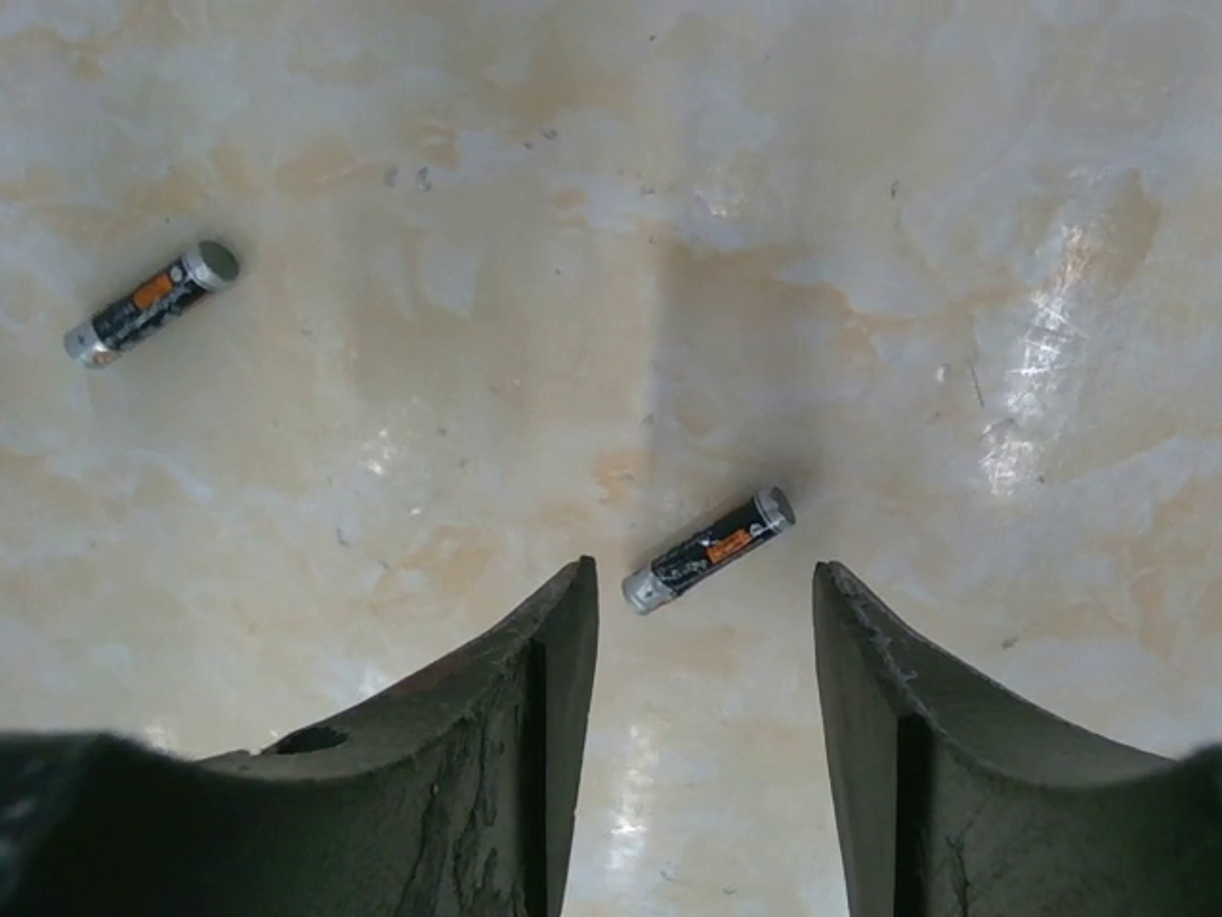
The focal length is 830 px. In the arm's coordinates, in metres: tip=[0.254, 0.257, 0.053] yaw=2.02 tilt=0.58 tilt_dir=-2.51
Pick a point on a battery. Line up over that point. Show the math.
Battery: at (709, 549)
Spot straight below the gripper: (724, 515)
Offset right in the image ~ -0.003 m
Offset up in the image ~ -0.007 m
Image right, in the arm's axes = (cos(yaw), sin(yaw)) = (cos(2.02), sin(2.02)) = (-0.434, 0.901)
Image up, in the arm's axes = (-sin(yaw), cos(yaw)) = (-0.901, -0.434)
Move = offset right * image right + offset up * image up = -0.003 * (-0.434, 0.901) + (-0.007) * (-0.901, -0.434) = (0.008, 0.000) m
New position = tip + move = (0.254, 0.257) + (0.008, 0.000) = (0.262, 0.257) m
Length of the move = sqrt(0.008**2 + 0.000**2) = 0.008 m
Lined up to begin with (within 0.02 m)? 0.008 < 0.02, so yes
